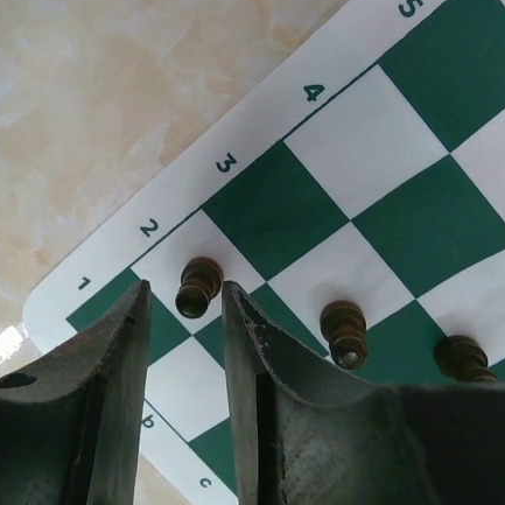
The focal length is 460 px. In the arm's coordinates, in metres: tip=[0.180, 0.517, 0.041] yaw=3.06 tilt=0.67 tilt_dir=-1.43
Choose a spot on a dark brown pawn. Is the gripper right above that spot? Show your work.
Dark brown pawn: at (202, 276)
Where the gripper would land: (186, 290)
Gap right in the picture ≈ 0.004 m
Gap up in the picture ≈ 0.001 m
Picture right, in the arm's axes = (cos(yaw), sin(yaw)) = (cos(3.06), sin(3.06)) = (-0.997, 0.082)
Picture up, in the arm's axes = (-sin(yaw), cos(yaw)) = (-0.082, -0.997)
Move = gap right × picture right + gap up × picture up = 0.004 × (-0.997, 0.082) + 0.001 × (-0.082, -0.997) = (-0.004, -0.001) m
Target = tip + move = (0.180, 0.517) + (-0.004, -0.001) = (0.176, 0.516) m
Length of the move = √((-0.004)² + (-0.001)²) = 0.004 m
Lined up (within 0.02 m)? 0.004 < 0.02, so yes
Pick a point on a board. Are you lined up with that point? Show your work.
Board: at (391, 175)
Where the gripper would land: (186, 290)
Gap right in the picture ≈ 0.065 m
Gap up in the picture ≈ 0.037 m
Picture right, in the arm's axes = (cos(yaw), sin(yaw)) = (cos(3.06), sin(3.06)) = (-0.997, 0.082)
Picture up, in the arm's axes = (-sin(yaw), cos(yaw)) = (-0.082, -0.997)
Move = gap right × picture right + gap up × picture up = 0.065 × (-0.997, 0.082) + 0.037 × (-0.082, -0.997) = (-0.068, -0.032) m
Target = tip + move = (0.180, 0.517) + (-0.068, -0.032) = (0.112, 0.485) m
Length of the move = √((-0.068)² + (-0.032)²) = 0.075 m
Lined up (within 0.02 m)? 0.075 ≥ 0.02, so no
